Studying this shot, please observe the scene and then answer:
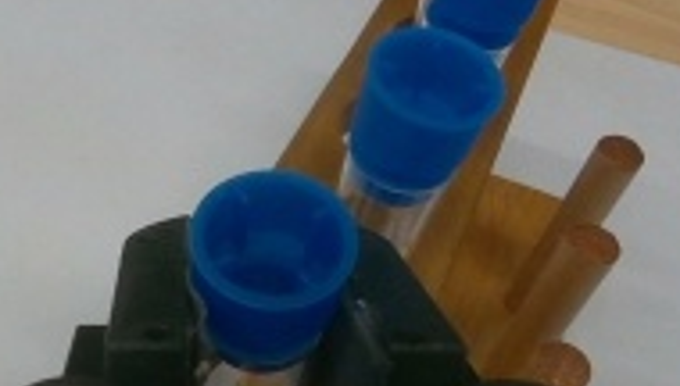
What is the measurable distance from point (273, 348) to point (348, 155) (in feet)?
0.075

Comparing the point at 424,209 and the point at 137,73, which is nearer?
the point at 424,209

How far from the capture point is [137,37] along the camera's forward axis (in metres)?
0.299

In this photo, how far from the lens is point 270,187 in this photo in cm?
8.6

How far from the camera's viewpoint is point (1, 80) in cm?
27.1

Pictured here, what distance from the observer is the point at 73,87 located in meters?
0.274

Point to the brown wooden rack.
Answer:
(524,262)

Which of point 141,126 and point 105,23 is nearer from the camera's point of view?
point 141,126

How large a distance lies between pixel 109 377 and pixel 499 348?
0.128 meters

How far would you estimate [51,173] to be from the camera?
24.4 centimetres

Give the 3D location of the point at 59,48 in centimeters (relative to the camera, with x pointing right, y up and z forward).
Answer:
(-10.8, 5.6, 28.8)

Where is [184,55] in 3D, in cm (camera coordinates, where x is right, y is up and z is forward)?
(-6.0, 5.3, 29.4)

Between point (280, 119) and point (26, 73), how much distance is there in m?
0.096

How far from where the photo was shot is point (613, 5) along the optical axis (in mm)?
390

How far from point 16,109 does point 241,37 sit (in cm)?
9.2

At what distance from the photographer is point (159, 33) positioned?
301 mm

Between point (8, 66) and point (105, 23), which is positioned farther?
point (105, 23)

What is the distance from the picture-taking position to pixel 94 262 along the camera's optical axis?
22.2cm
